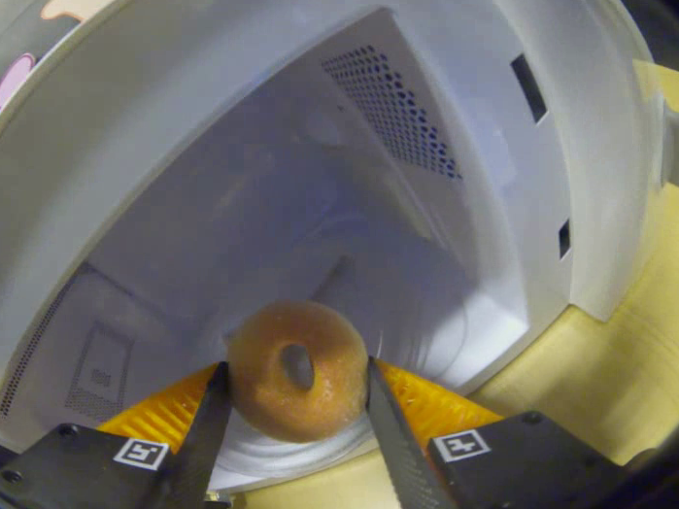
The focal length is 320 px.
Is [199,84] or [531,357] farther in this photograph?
[531,357]

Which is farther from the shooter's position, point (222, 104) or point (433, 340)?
point (433, 340)

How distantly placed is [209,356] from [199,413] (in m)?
0.20

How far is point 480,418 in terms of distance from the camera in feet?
0.28

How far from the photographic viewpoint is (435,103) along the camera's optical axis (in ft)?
0.25

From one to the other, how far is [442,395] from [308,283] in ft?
0.58

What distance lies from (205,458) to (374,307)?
0.526 feet

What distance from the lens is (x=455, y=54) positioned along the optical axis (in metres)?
0.06

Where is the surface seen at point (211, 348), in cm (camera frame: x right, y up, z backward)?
(-12.0, -10.5, -27.0)

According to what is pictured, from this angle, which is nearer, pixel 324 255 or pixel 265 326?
pixel 265 326

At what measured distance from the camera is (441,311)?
18.8 centimetres

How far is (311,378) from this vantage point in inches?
5.00

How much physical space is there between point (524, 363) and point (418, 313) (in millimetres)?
90

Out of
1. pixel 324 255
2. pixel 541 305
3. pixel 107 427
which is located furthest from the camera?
pixel 324 255

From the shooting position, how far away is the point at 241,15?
0.03 meters

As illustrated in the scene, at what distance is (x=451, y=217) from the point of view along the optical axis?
143mm

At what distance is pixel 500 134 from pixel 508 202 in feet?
0.09

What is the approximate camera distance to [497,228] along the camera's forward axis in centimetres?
10.9

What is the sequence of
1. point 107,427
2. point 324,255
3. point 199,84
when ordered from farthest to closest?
point 324,255 > point 107,427 > point 199,84

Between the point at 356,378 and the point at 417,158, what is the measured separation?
0.356 ft

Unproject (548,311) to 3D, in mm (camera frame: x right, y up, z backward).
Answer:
(122, -38, -147)

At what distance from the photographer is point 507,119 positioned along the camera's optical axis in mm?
70

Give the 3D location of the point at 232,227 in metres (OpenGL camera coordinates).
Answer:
(-0.102, 0.029, -0.286)
